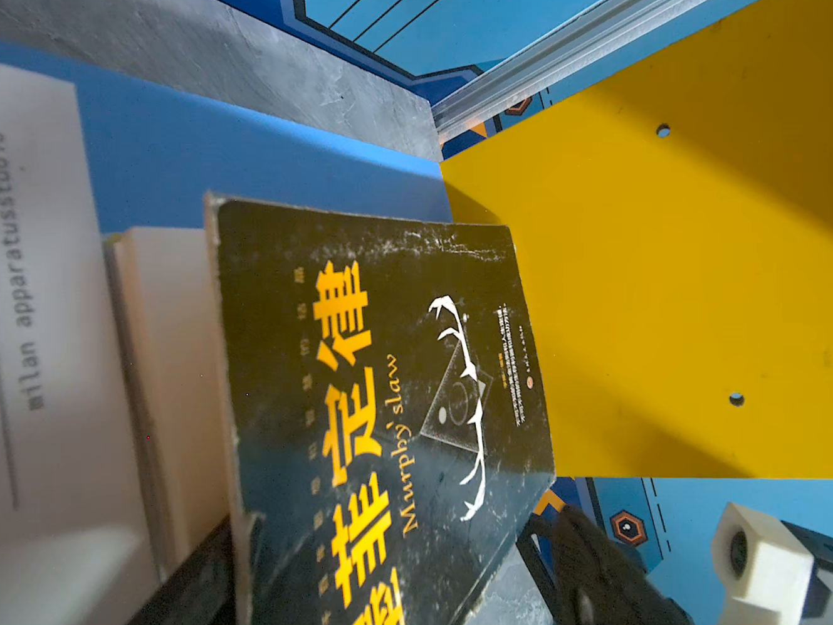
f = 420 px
In which direction and by how much should the end effector translate sideways to align with the cover seen at (386, 411), in inches?
=> About 0.2 inches to the left.
Forward gap along the gripper's pointing direction between gripper tips and the cover seen at (386, 411), in inches?
=> 1.3 inches.
